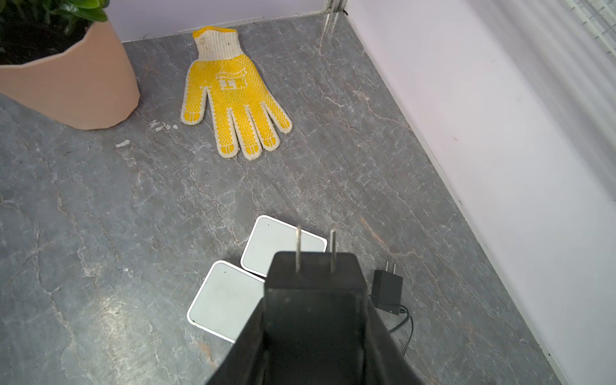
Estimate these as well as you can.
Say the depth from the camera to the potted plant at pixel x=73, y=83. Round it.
0.23 metres.
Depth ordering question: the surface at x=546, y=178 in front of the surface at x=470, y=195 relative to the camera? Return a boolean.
True
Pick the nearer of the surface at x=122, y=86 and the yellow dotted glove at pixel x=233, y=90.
The surface at x=122, y=86.
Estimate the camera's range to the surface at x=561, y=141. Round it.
0.29 metres.
